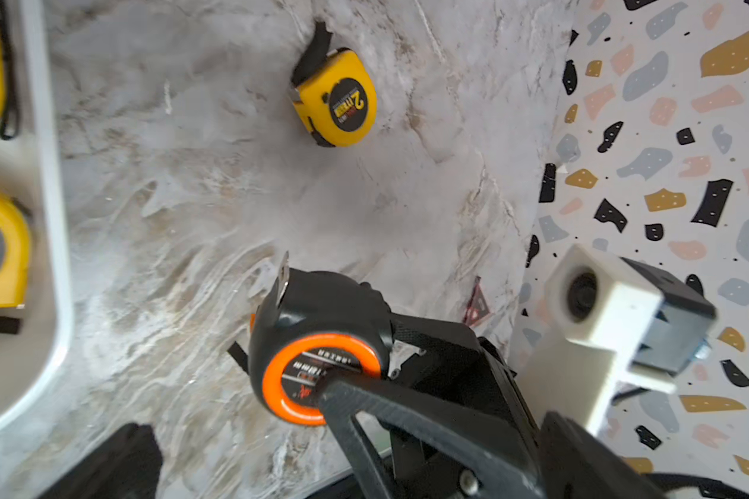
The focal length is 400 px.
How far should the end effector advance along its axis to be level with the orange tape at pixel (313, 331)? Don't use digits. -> four centimetres
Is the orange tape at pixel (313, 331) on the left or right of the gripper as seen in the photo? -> left
